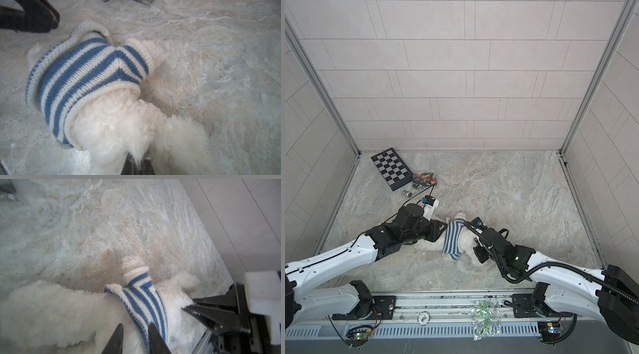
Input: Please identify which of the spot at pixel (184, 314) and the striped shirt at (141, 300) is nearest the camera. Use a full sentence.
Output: Looking at the spot at pixel (184, 314) and the striped shirt at (141, 300), the camera sits closer to the striped shirt at (141, 300).
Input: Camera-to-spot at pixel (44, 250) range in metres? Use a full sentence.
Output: The z-distance from the camera to the spot at pixel (44, 250) is 0.184 meters.
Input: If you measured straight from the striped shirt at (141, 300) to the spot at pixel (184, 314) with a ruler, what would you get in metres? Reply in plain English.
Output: Straight-line distance, the striped shirt at (141, 300) to the spot at pixel (184, 314): 0.109 meters.
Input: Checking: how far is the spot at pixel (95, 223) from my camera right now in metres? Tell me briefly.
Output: The depth of the spot at pixel (95, 223) is 0.244 meters.
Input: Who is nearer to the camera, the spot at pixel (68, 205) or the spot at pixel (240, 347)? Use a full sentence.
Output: Of the spot at pixel (68, 205) and the spot at pixel (240, 347), the camera is closer to the spot at pixel (240, 347).
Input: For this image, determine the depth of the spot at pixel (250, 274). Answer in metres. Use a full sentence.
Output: The distance from the camera to the spot at pixel (250, 274) is 0.152 meters.
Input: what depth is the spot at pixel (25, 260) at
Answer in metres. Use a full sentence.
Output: The spot at pixel (25, 260) lies at roughly 0.168 meters from the camera.
